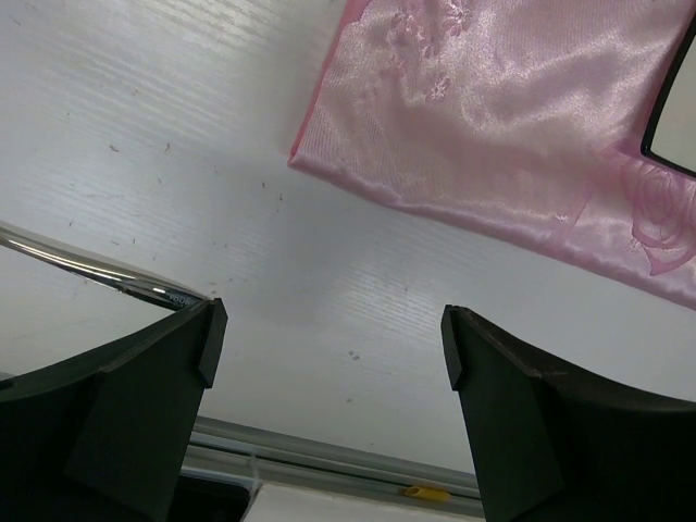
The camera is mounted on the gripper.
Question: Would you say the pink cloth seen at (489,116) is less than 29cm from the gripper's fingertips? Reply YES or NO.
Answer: YES

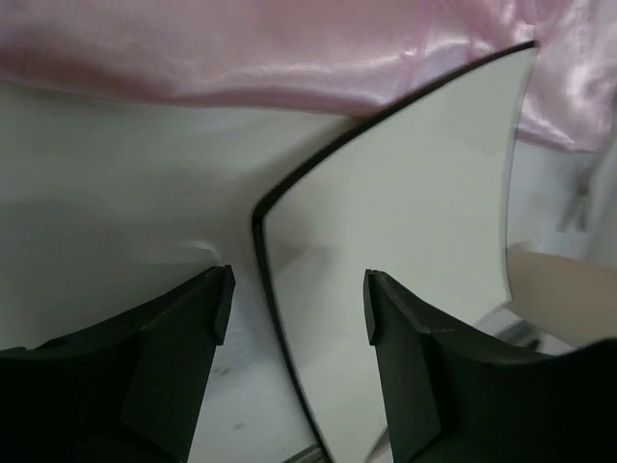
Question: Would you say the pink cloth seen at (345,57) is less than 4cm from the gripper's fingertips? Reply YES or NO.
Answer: NO

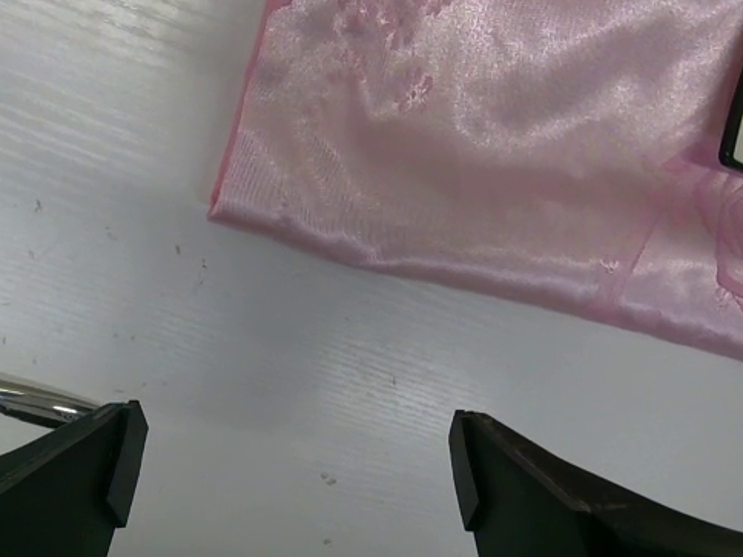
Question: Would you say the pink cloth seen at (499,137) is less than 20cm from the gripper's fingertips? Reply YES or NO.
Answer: YES

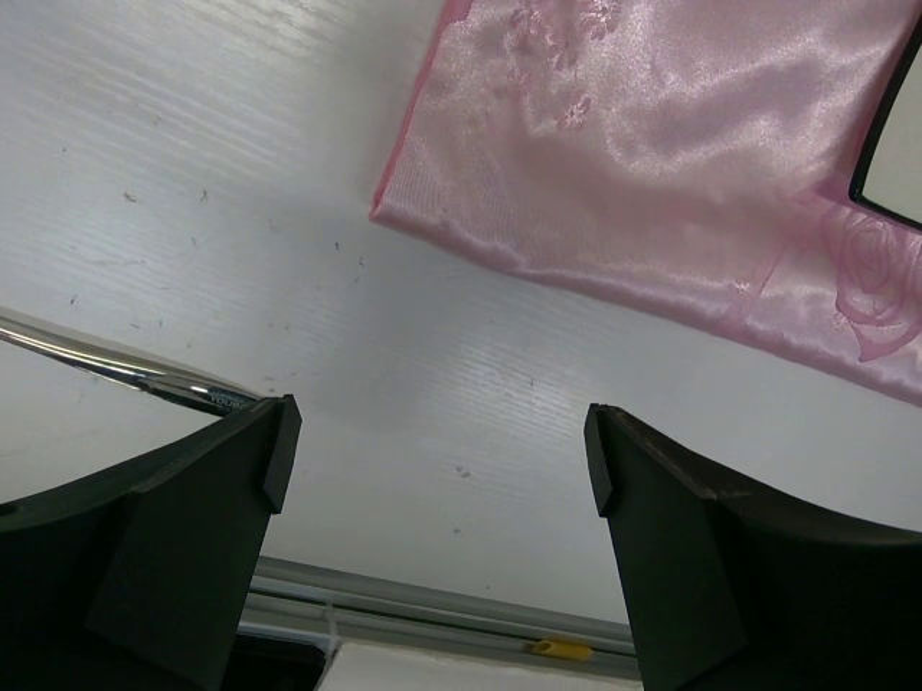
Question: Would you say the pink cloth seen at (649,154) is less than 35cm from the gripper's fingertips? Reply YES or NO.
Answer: YES

